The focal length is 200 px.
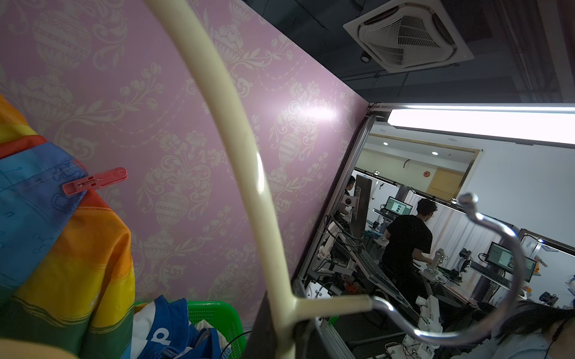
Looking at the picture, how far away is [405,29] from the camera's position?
1.923m

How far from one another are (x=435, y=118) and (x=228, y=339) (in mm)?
891

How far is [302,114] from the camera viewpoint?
0.666 metres

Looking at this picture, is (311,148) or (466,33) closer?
(311,148)

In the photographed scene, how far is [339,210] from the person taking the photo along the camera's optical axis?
822 mm

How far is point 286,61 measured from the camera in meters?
0.597

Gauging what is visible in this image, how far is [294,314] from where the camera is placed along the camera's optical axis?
70 mm

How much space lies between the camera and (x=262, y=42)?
554 mm

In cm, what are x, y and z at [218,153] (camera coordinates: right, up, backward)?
(-19.3, 6.2, -58.1)

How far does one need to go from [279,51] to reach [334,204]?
1.765ft

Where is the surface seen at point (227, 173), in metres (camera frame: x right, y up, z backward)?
(-0.175, 0.007, -0.610)

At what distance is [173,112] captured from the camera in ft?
1.661

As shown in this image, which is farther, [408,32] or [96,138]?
[408,32]

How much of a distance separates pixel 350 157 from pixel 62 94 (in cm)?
80.8

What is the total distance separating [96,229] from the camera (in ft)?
0.720

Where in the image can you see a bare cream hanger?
(253, 174)

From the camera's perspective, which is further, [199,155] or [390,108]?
[390,108]

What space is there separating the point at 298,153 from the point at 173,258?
1.633 ft
